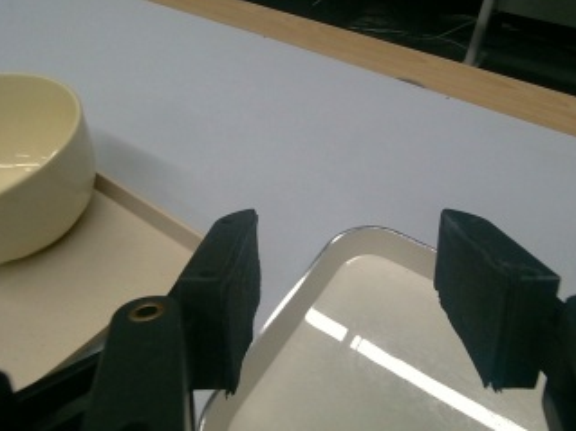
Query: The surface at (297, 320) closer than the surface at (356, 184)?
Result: Yes
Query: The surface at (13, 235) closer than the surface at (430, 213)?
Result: Yes
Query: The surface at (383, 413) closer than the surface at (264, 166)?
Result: Yes
